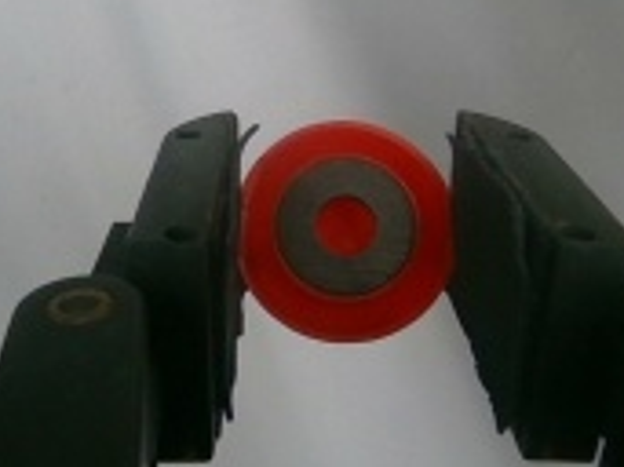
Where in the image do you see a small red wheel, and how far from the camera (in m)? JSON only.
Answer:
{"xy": [344, 228], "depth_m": 0.087}

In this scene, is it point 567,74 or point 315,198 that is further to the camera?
point 567,74

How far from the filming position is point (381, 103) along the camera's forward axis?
0.204 meters

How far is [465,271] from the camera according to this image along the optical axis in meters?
0.090

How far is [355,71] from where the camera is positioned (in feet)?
0.668

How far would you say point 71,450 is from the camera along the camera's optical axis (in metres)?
0.054

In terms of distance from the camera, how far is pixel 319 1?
203mm

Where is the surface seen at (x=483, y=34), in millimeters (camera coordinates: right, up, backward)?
(44, 51, -202)

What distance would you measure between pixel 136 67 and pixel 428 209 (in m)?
0.137

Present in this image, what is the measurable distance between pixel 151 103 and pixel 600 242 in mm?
154

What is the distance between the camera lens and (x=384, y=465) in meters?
0.211

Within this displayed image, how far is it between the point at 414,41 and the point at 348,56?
17 millimetres

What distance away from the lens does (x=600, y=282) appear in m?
0.072

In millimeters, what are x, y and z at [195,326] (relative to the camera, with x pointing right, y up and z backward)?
(-11, -8, -74)

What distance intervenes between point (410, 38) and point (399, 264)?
0.129 meters

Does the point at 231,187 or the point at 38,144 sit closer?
the point at 231,187

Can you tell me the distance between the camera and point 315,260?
0.086 meters
